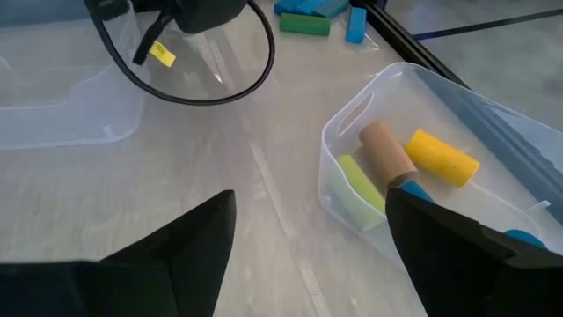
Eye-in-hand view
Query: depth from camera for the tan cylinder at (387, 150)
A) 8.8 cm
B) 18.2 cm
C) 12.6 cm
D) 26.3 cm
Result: D
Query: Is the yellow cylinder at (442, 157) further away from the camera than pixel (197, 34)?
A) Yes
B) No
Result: B
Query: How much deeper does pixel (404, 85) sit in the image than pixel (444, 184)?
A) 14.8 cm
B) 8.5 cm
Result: B
